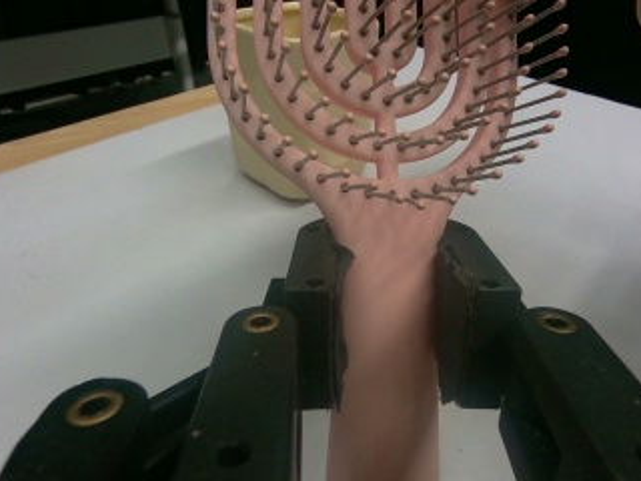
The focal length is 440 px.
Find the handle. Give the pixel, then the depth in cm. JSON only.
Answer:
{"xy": [383, 331], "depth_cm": 8.9}

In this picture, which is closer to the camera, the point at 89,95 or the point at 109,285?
the point at 109,285

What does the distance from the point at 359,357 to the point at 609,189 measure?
327 mm

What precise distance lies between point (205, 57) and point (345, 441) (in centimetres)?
201.1

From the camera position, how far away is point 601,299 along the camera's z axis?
9.34 inches

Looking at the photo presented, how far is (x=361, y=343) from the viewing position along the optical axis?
90 millimetres

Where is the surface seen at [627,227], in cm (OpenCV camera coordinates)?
(21.2, -0.9, 28.7)

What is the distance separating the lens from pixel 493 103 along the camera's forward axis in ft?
0.289

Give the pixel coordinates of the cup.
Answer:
(259, 163)

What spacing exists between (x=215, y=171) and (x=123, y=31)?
1.565 m

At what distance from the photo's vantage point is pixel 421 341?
9.0 cm

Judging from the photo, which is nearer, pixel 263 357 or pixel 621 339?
pixel 263 357

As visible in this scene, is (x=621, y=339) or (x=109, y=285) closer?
(x=621, y=339)

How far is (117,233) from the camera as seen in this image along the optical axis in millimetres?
281

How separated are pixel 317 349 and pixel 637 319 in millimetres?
231

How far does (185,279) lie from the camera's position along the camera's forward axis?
0.818 feet

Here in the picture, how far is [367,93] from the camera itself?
76 millimetres

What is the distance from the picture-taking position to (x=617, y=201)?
12.30 inches

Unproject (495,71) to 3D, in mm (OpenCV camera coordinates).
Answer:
(36, -35, 87)
